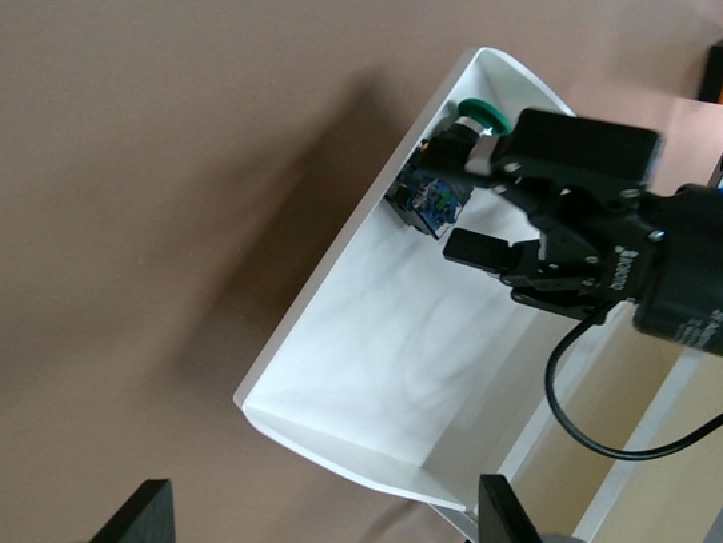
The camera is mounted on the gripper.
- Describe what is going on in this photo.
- A black robotic gripper reaches into a white open-topped container that looks like a pulled-out drawer. A small device with a blue circuit board and a green round part sits in one corner of it. The surface below is plain brown, and the dark fingertips of another gripper show at the bottom edge.
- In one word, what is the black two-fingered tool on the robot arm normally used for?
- Grasping
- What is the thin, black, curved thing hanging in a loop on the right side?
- It is a black cable running from the robotic gripper.
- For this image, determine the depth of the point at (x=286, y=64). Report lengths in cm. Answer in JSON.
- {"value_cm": 31.8}
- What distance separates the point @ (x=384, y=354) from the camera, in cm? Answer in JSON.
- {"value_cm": 38.3}
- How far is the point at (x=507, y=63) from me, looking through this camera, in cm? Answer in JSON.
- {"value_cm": 30.9}
